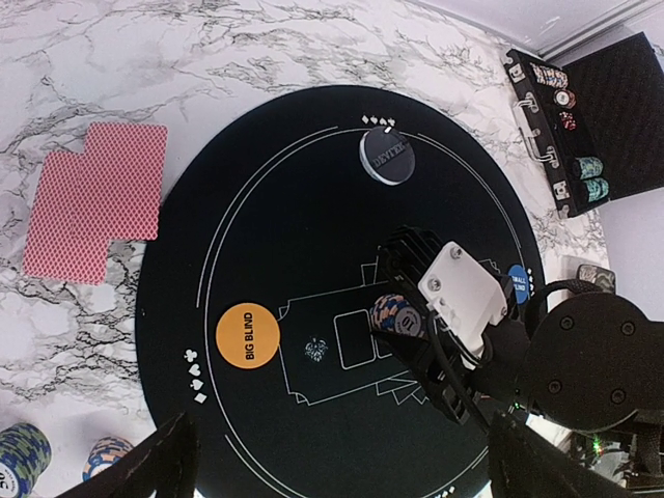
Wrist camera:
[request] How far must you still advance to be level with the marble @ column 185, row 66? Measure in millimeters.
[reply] 240 mm.
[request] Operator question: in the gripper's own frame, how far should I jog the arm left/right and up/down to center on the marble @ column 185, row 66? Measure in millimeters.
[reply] 137 mm to the left / 131 mm up.
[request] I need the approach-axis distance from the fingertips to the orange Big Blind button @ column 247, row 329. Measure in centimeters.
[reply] 14.1 cm.
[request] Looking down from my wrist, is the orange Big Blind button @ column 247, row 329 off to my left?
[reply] Yep.
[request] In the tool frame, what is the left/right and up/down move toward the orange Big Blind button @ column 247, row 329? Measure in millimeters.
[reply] 69 mm to the left / 66 mm down.
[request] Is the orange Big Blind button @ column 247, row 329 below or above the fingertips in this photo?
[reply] Above.
